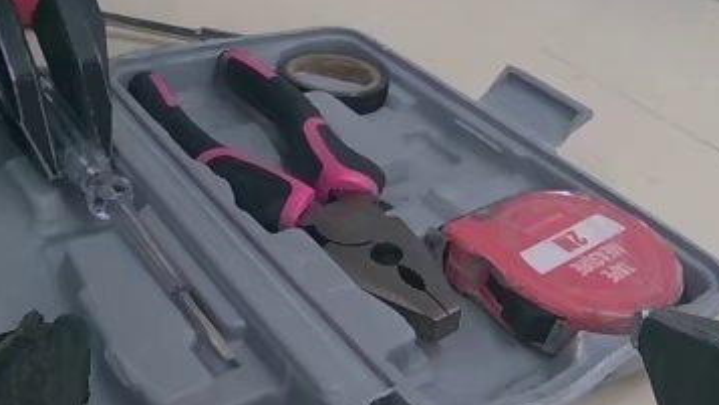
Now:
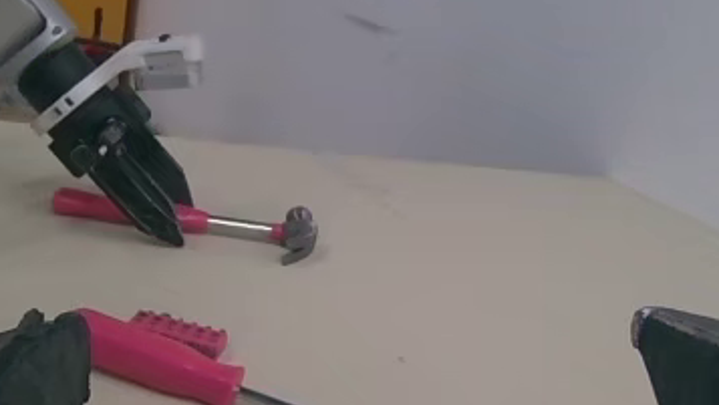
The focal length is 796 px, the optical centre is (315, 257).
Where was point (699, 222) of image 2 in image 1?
out of view
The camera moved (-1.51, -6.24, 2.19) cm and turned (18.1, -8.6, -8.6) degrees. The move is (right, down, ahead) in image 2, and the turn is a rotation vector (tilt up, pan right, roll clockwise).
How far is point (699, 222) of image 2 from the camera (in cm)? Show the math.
In image 1: out of view, so can't triangulate
Estimated depth ≈ 83.3 cm
